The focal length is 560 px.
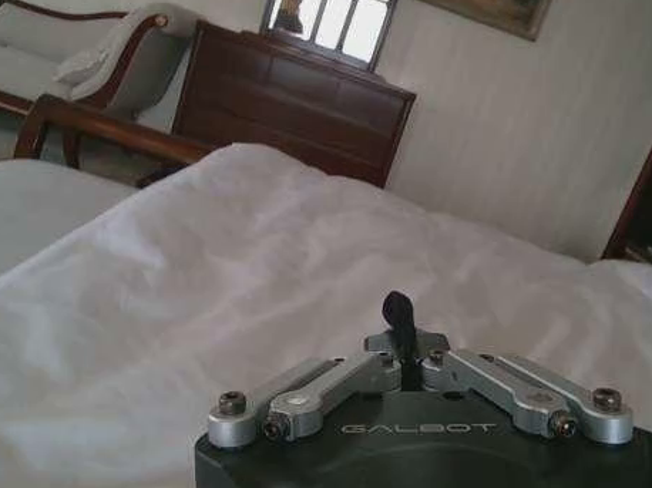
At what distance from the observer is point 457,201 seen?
3.52 metres

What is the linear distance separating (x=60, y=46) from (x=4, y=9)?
37.6 centimetres

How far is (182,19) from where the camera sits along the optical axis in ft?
8.80

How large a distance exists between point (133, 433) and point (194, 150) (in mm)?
1182

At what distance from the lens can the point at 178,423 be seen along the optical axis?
424mm

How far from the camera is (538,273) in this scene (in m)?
1.17

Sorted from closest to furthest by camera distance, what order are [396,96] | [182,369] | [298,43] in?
[182,369] < [396,96] < [298,43]

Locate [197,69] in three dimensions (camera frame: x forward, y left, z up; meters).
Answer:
(2.879, 0.654, 0.897)

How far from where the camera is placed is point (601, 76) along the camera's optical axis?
10.638 feet

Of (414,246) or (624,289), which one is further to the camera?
(624,289)

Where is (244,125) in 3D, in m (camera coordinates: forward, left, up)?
(2.947, 0.423, 0.620)

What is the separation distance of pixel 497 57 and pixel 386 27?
2.281 feet

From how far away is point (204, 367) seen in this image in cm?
49.0

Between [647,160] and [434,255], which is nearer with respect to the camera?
[434,255]

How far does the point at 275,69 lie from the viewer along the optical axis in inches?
112.66

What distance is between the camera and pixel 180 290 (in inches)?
24.54

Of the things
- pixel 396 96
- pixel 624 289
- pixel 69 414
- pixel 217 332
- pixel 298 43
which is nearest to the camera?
pixel 69 414

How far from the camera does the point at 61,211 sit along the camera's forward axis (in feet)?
3.85

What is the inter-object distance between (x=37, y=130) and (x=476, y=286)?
1165mm

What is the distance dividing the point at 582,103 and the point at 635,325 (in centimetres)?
268.1

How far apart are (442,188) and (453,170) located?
0.14 metres

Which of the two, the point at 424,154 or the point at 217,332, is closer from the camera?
the point at 217,332

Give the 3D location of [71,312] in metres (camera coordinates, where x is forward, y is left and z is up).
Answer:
(0.501, 0.216, -0.058)
